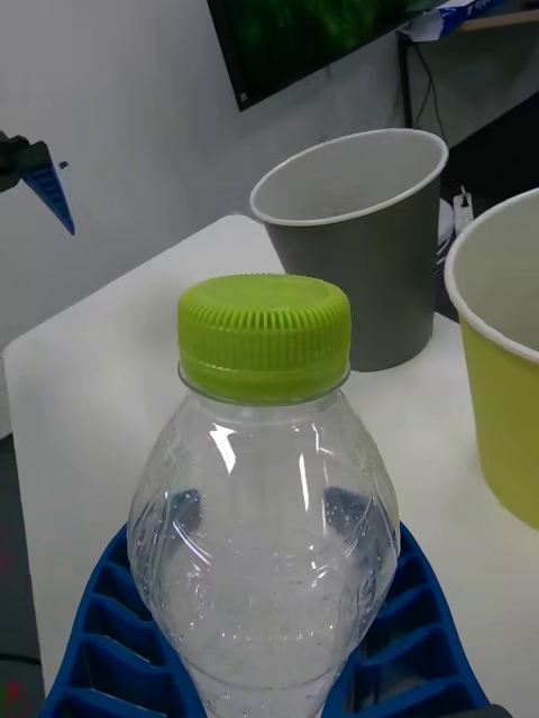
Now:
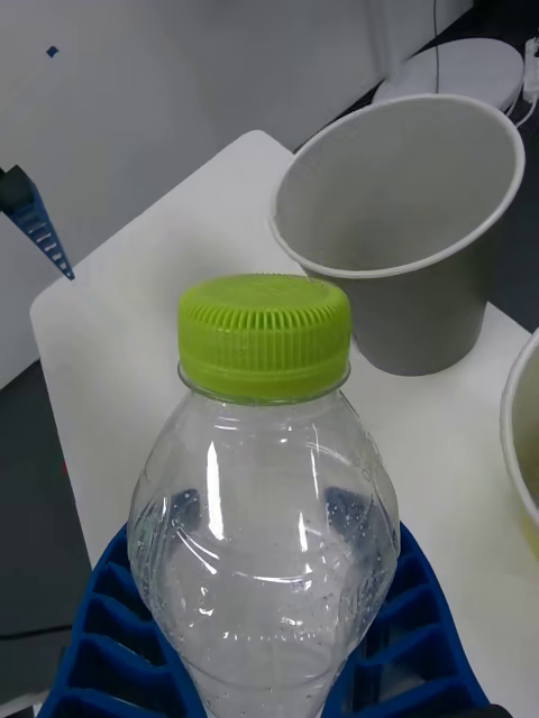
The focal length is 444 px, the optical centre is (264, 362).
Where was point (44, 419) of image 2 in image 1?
out of view
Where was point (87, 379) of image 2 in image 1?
[55, 405]
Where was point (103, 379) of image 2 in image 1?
[73, 403]
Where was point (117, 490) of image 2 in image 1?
[74, 498]
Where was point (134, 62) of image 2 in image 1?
[130, 182]
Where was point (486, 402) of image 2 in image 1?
[443, 384]
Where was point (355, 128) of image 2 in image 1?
[318, 157]
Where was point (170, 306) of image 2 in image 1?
[147, 340]
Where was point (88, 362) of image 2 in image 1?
[58, 391]
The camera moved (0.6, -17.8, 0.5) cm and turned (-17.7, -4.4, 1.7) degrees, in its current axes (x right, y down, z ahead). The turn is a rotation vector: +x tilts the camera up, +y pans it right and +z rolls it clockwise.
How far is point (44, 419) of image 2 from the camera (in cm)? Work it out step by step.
Match in image 1: out of view, so can't triangulate
Depth by eye ≈ 181.1 cm
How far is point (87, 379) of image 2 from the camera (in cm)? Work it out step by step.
Match in image 1: (55, 405)
Lens distortion: small
With the camera's turn undone = (55, 405) rotated by (17.7, 4.4, -1.7) degrees = (92, 273)
Shift in y = 273 - 379 = -106 px
Pixels from centre = 273 - 362 = -89 px
Depth = (focal length · move down - pixels from centre · move ahead) / shift = (444 · (-17.8) - (-89) · 0.5) / (-106) = (-7903.2 - (-44.5)) / (-106) = -7858.7 / (-106) = 74.1 cm
